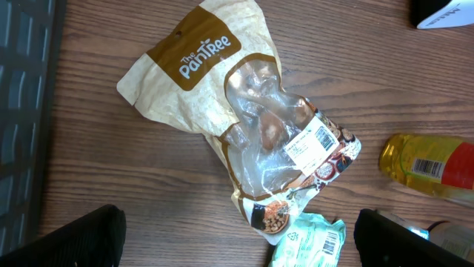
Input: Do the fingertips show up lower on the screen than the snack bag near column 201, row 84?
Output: Yes
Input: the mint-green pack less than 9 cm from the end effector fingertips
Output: No
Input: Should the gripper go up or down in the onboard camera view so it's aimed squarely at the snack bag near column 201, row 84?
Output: Up
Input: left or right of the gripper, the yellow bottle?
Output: Right
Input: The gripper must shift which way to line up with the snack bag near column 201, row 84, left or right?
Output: Left
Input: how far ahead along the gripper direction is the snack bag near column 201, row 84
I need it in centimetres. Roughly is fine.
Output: ~13 cm
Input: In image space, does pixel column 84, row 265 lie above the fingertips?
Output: No
